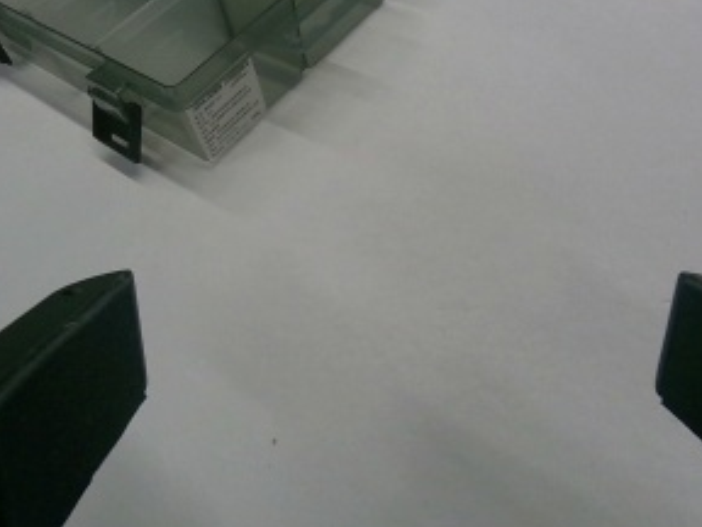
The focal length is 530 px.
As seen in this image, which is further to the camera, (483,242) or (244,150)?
(244,150)

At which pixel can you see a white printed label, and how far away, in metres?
[230,98], 0.204 metres

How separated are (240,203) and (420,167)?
0.236ft

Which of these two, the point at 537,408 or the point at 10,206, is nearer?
the point at 537,408

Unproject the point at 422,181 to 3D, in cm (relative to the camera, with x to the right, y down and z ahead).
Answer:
(2.7, -3.1, 20.3)

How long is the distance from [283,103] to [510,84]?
0.097 metres

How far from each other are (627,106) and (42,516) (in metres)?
0.227

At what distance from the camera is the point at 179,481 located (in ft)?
0.516

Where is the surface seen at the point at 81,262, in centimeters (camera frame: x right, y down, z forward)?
(-10.4, 0.0, 20.3)

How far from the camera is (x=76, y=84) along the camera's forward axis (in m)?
0.247

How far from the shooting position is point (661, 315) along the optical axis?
165 millimetres

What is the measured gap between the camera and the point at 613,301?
17.0 cm

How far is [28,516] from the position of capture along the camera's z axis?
0.204 feet

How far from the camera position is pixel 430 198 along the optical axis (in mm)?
198

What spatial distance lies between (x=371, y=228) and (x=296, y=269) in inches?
1.24

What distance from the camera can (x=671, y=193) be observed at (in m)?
0.187

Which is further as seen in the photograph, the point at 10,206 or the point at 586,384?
the point at 10,206

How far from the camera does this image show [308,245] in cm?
19.5
